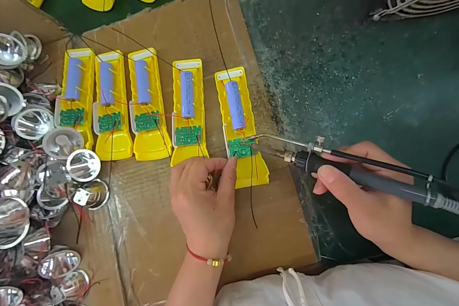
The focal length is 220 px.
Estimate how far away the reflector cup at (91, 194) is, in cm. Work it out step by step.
Opposite edges: (73, 195), (109, 195)
True size ~ 5.1 cm
Apparent size = 109 - 73 = 36 px
Distance from the camera = focal length * true size / apparent size = 220 * 5.1 / 36 = 31.2 cm
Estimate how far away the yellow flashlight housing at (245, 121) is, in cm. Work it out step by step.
Opposite edges: (225, 70), (253, 186)
True size ~ 15.6 cm
Apparent size = sqrt((253 - 225)**2 + (186 - 70)**2) = 119 px
Distance from the camera = focal length * true size / apparent size = 220 * 15.6 / 119 = 28.8 cm
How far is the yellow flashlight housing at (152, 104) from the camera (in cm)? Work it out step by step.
Opposite edges: (136, 51), (154, 160)
True size ~ 15.5 cm
Apparent size = sqrt((154 - 136)**2 + (160 - 51)**2) = 110 px
Distance from the camera = focal length * true size / apparent size = 220 * 15.5 / 110 = 31.0 cm
